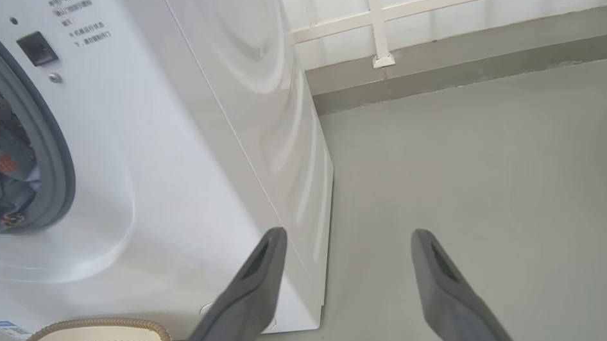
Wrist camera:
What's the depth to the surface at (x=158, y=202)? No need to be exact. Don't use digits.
thirty-two centimetres
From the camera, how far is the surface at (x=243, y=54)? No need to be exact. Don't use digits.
thirty-seven centimetres
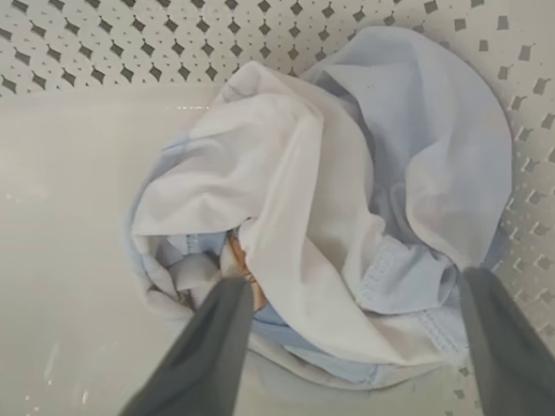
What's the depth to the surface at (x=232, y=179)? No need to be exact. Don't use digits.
seventeen centimetres
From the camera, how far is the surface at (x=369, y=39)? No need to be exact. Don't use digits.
eighteen centimetres
